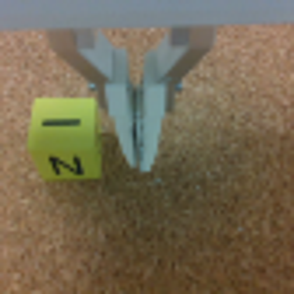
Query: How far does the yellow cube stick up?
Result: 3.9 centimeters
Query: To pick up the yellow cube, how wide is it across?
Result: 3.4 centimeters
